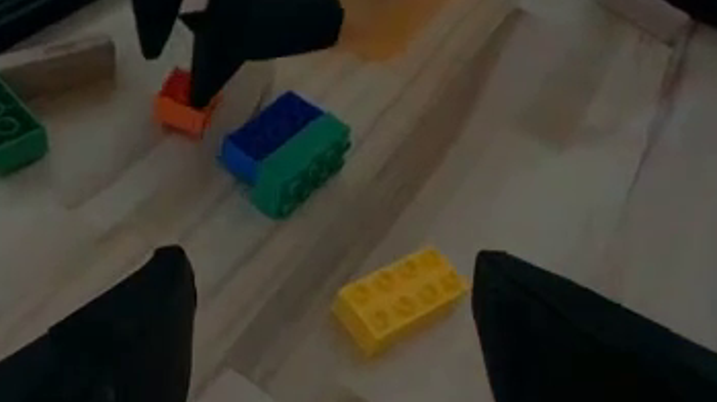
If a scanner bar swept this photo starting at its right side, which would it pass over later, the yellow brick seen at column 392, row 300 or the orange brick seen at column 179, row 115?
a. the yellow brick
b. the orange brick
b.
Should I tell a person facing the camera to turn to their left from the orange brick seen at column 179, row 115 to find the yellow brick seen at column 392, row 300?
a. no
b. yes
b.
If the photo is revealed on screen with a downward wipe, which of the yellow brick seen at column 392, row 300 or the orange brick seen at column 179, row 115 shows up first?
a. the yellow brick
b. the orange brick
b.
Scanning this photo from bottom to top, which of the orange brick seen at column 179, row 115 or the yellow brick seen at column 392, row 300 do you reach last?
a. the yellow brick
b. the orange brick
b.
